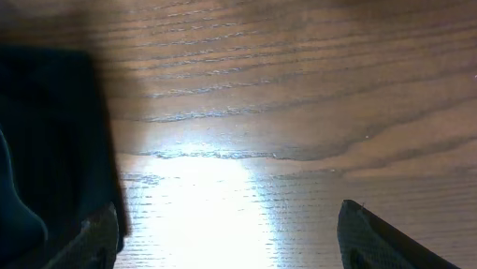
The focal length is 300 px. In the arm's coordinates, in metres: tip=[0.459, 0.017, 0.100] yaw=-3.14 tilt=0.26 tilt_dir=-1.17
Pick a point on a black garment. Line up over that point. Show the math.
Black garment: pixel (21, 166)
Where the gripper would land: (243, 137)
Error right in the image ≈ -0.110 m
Error up in the image ≈ -0.003 m
Image right, in the arm's axes = (cos(yaw), sin(yaw)) = (cos(-3.14), sin(-3.14)) = (-1.000, -0.002)
Image up, in the arm's axes = (-sin(yaw), cos(yaw)) = (0.002, -1.000)
Move = error right · image right + error up · image up = -0.110 · (-1.000, -0.002) + (-0.003) · (0.002, -1.000) = (0.110, 0.003) m
Goal = tip + move = (0.459, 0.017) + (0.110, 0.003) = (0.569, 0.020) m
Distance to move = √(0.110² + 0.003²) = 0.110 m
Lined up before moving (within 0.02 m)? 0.110 ≥ 0.02, so no
